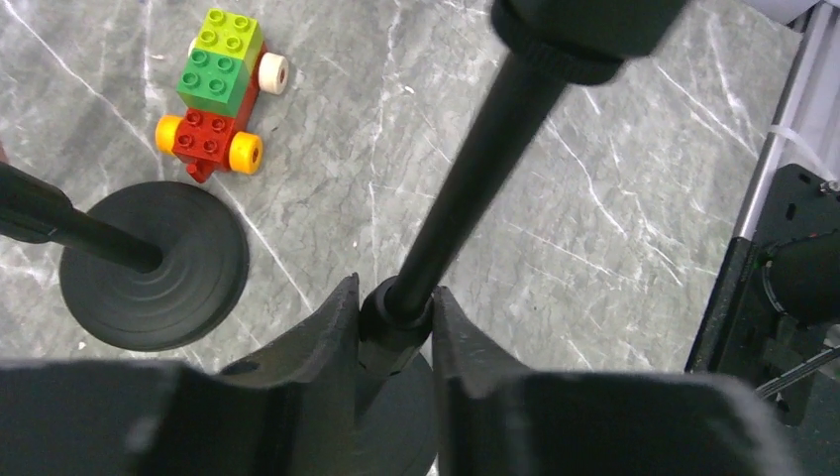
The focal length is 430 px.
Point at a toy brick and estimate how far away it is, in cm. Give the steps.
Position in the image: (214, 81)
Opposite edges: (207, 110), (221, 54)
Size in pixels = sqrt((221 - 207)^2 + (110 - 54)^2) = 58 px
Actual size: about 3.5 cm
Distance = focal length * actual size / size in pixels = 430 * 3.5 / 58 = 25.9 cm
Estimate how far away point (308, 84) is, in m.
0.323
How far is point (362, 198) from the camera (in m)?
0.307
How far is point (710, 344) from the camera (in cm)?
31.2
